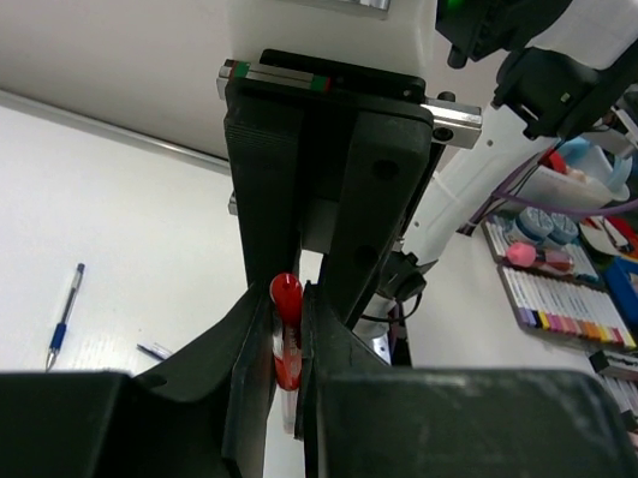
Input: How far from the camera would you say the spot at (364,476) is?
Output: 3.0 centimetres
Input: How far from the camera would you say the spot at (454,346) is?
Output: 72.7 centimetres
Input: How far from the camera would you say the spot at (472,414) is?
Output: 3.2 centimetres
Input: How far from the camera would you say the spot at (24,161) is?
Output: 62.8 centimetres
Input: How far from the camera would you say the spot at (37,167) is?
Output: 63.1 centimetres
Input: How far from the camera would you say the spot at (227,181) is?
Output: 76.8 centimetres
